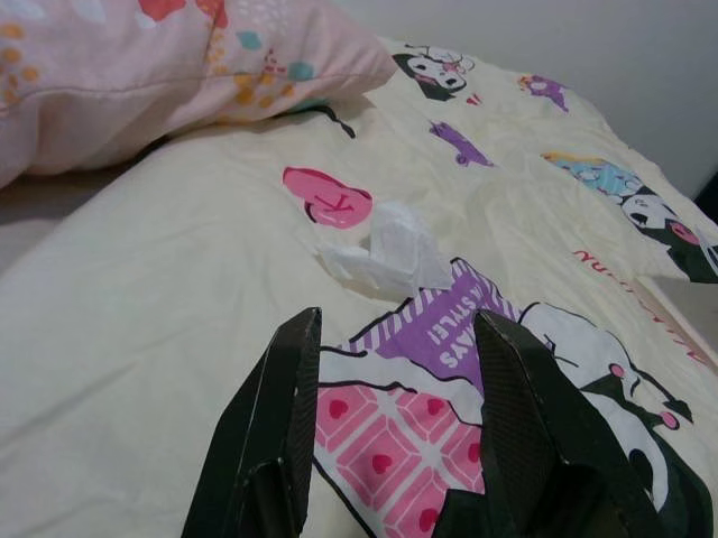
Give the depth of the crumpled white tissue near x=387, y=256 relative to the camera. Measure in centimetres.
26.8
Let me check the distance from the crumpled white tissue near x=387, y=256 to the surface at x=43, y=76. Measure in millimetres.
199
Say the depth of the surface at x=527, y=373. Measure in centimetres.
8.2
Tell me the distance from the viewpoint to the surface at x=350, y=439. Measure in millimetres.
185
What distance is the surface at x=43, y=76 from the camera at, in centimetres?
22.3
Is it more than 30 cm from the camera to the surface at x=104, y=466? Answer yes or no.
no
